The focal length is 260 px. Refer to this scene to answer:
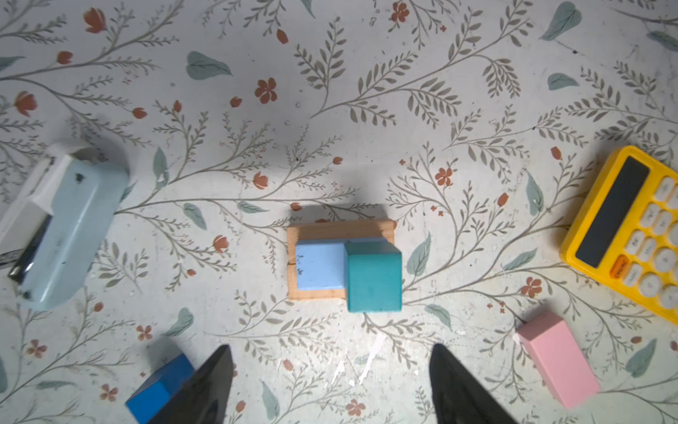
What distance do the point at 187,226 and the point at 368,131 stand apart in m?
0.150

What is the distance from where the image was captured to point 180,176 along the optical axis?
0.190m

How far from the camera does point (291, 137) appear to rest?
7.53 inches

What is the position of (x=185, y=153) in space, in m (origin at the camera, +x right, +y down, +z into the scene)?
(-0.112, -0.040, 0.188)

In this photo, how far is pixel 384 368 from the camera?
0.210 metres

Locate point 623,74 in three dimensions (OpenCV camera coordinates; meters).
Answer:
(0.208, -0.095, 0.199)

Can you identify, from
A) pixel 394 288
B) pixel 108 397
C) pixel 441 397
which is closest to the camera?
pixel 441 397

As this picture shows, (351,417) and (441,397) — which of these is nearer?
(441,397)

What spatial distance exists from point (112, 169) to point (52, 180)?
32 mm

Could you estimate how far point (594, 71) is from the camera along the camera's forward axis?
0.198 m

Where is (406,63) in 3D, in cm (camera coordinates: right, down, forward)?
(4.8, -10.0, 19.1)

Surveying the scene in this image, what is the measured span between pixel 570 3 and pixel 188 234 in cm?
31.8

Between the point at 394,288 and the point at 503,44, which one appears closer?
the point at 394,288

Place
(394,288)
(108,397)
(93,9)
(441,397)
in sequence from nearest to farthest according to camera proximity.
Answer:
(441,397), (394,288), (93,9), (108,397)

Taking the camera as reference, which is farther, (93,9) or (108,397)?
(108,397)

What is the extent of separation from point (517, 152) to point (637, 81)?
0.099m

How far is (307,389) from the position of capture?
20.8 cm

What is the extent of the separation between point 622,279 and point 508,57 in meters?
0.169

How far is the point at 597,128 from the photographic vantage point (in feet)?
0.659

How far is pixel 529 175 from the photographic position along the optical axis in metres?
0.202

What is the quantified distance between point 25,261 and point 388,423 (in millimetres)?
281

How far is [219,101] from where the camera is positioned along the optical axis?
0.187 meters

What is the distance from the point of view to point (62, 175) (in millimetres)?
159
